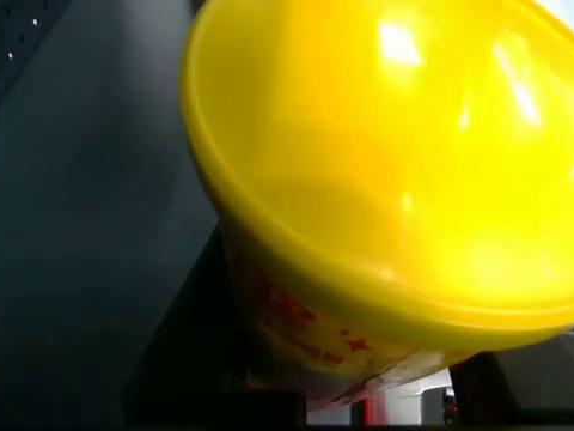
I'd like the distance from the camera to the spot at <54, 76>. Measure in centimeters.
34.6 centimeters
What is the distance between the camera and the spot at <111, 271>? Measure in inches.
10.0 inches
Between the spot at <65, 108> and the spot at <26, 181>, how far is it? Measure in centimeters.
7.3 centimeters
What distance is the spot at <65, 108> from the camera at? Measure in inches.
12.8 inches
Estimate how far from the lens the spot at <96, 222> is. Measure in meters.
0.270 meters
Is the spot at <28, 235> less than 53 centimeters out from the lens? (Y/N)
Y
